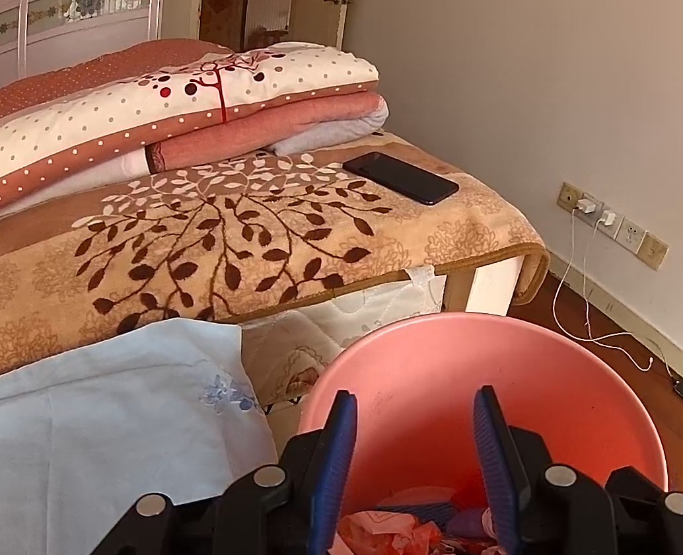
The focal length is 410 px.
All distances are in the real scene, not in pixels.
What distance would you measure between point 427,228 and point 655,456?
1.104 ft

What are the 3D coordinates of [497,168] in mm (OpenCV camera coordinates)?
(588, -428, 1451)

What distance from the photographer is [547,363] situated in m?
0.272

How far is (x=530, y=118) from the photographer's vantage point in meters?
1.244

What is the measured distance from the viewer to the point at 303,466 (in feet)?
0.283

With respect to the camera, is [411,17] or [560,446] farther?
[411,17]

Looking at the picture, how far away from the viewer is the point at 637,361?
918 mm

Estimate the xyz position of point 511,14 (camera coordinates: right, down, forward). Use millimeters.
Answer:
(574, -986, 1177)

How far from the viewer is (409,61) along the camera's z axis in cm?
178.2

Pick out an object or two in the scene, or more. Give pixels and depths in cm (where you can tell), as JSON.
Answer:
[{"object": "pink plastic bin", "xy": [545, 363], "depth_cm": 27.3}, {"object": "black phone", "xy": [400, 178], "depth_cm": 52.1}, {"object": "pale blue sheet", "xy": [50, 442]}, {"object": "leaf-pattern blanket", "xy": [182, 250], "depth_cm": 38.2}]

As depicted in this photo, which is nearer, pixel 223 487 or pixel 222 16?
pixel 223 487

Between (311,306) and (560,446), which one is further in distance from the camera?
(311,306)

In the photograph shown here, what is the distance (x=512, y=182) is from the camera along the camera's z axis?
1.396 metres

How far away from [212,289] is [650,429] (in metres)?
0.366

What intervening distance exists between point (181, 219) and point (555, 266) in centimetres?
124.3

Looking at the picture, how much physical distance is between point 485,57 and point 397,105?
658mm

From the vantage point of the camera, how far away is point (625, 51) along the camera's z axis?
84.5cm

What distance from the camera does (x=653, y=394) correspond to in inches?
32.11
